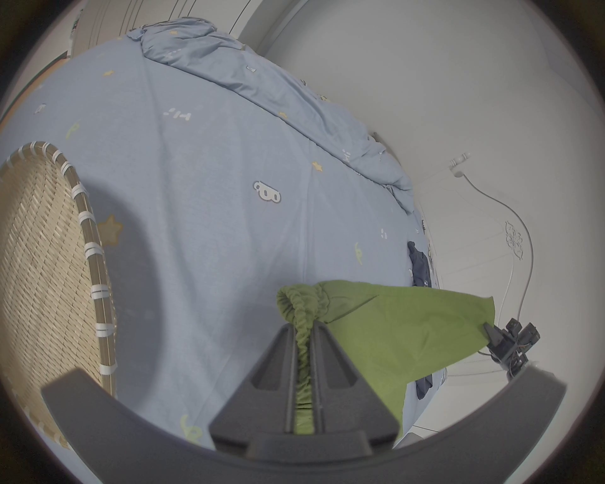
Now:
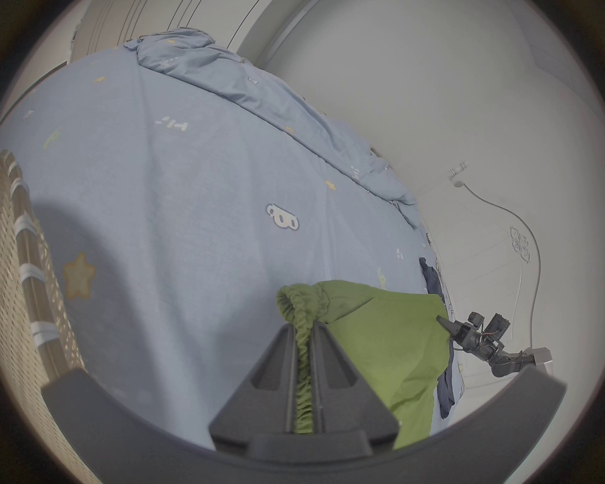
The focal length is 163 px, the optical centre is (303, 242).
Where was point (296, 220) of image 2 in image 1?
[278, 194]
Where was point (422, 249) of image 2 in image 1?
[414, 234]
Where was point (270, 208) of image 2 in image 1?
[257, 184]
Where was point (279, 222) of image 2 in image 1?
[264, 196]
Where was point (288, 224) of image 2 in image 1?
[271, 198]
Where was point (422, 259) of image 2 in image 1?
[410, 243]
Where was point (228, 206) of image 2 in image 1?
[222, 182]
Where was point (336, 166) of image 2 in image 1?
[327, 149]
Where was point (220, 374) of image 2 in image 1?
[206, 303]
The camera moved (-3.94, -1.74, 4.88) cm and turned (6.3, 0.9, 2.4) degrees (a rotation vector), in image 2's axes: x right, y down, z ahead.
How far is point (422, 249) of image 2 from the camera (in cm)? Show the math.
Same point in image 1: (414, 234)
Lens distortion: too large to triangulate
Depth ≈ 74.6 cm
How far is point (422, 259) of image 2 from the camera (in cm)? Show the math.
Same point in image 1: (410, 243)
Lens distortion: too large to triangulate
Depth ≈ 60.5 cm
